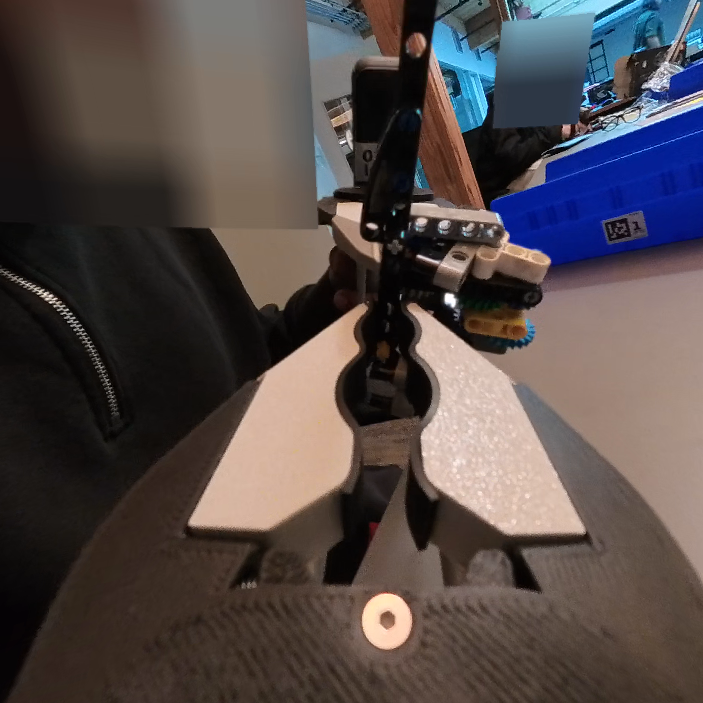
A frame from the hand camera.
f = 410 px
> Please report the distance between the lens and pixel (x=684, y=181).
0.355 m.
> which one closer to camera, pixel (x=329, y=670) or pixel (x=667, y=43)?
Pixel (x=329, y=670).
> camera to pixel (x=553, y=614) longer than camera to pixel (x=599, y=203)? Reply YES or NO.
NO.
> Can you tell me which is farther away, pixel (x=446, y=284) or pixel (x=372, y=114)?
Pixel (x=372, y=114).
